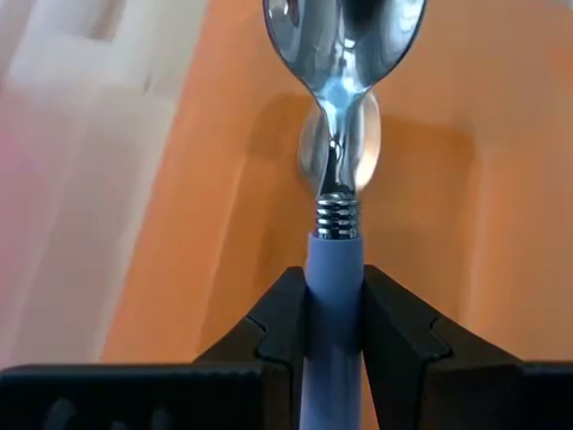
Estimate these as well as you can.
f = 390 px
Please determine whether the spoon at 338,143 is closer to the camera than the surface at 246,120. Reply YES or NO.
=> YES
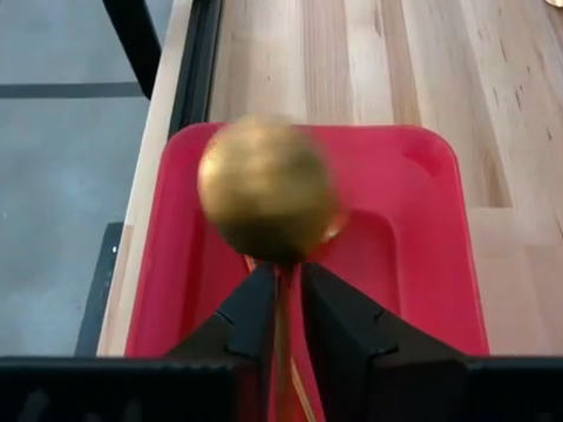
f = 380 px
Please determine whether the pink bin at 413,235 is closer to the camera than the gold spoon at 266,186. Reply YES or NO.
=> NO
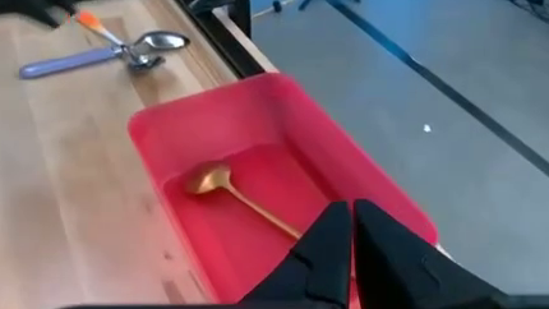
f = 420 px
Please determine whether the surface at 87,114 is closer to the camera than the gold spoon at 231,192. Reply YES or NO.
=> NO
